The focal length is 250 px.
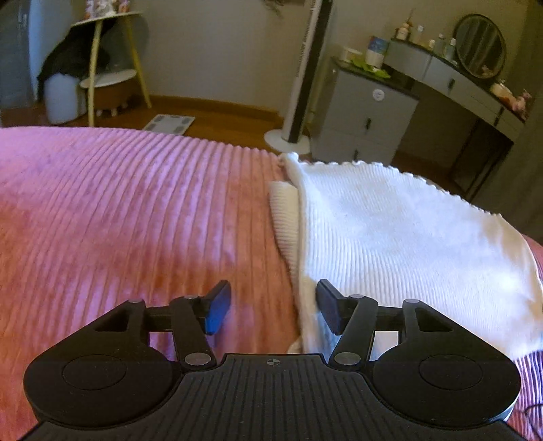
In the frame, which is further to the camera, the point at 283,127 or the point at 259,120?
the point at 259,120

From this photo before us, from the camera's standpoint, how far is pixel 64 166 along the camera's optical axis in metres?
0.220

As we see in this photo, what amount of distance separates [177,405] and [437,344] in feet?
0.236

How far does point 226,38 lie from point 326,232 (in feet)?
4.983

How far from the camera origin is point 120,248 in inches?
6.86

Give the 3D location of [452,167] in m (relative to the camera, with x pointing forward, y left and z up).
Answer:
(1.506, -1.324, 0.427)

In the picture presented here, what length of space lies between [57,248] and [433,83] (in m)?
1.314

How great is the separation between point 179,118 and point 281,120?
647 millimetres

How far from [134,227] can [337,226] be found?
169 mm

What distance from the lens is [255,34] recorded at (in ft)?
3.818

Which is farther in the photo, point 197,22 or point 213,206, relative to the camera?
point 197,22

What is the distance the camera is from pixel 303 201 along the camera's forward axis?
21.4 centimetres

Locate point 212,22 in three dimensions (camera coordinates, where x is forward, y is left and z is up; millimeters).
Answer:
(1107, 357, 1190)

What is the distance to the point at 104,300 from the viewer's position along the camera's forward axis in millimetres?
142

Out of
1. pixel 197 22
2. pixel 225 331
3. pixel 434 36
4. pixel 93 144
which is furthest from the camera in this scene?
pixel 197 22

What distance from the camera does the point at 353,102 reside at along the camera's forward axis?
0.987 m

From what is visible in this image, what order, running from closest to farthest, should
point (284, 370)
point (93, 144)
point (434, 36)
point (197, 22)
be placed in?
point (284, 370) < point (93, 144) < point (434, 36) < point (197, 22)

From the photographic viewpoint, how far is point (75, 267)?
15.1 centimetres

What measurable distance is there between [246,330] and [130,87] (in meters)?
1.756

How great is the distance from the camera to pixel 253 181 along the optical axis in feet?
0.861

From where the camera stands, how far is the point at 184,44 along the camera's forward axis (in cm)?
120.7

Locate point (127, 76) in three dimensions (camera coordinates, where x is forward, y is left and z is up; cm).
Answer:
(116.7, 88.7, 90.9)

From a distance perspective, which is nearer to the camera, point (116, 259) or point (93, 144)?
point (116, 259)
